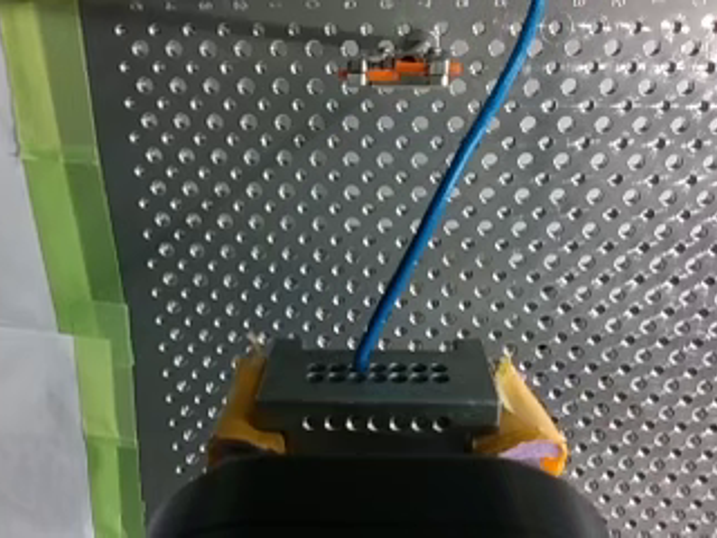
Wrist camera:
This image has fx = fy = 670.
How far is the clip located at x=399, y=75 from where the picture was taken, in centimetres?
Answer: Around 22.2 centimetres.
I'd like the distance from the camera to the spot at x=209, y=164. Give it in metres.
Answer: Around 0.409 metres.
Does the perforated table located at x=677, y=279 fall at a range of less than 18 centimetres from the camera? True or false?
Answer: False.
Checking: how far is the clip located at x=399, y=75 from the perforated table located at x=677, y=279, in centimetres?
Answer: Around 26.1 centimetres.
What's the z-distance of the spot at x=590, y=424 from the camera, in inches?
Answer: Around 17.3 inches.
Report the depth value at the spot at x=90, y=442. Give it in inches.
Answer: Around 19.5 inches.
